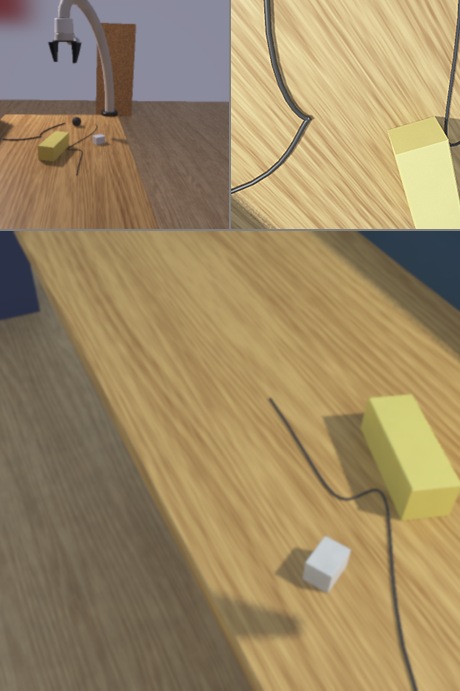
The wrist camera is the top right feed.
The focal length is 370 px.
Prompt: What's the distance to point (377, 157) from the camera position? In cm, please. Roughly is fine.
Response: 45 cm

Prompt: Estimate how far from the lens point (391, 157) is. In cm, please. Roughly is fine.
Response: 45 cm

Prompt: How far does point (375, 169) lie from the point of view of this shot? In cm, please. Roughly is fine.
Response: 46 cm

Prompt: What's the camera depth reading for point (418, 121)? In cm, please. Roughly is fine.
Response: 43 cm

